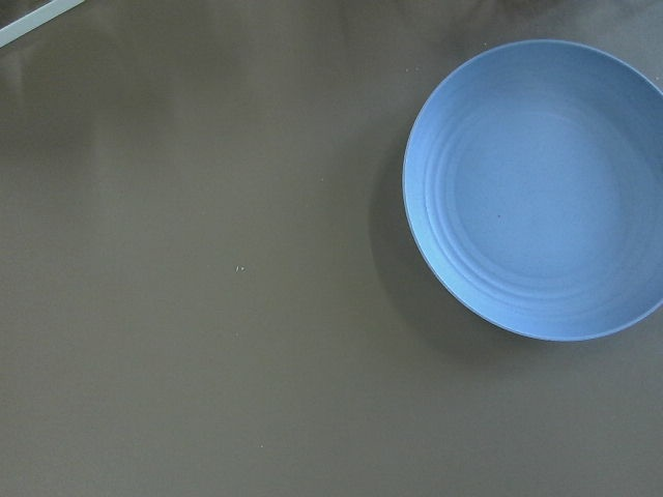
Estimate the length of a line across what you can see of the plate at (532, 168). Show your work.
Actual size ≈ 22.4 cm
Opposite edges: (532, 40), (532, 337)
Apparent size = 337 − 40 = 297 px
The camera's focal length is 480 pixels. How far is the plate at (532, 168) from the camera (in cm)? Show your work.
Depth = focal length × actual size / apparent size = 480 × 22.4 / 297 = 36.2 cm
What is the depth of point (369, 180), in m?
0.374
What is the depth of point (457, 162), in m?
0.376
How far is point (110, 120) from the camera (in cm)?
37.2
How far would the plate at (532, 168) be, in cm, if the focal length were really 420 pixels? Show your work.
Depth = focal length × actual size / apparent size = 420 × 22.4 / 297 = 31.7 cm
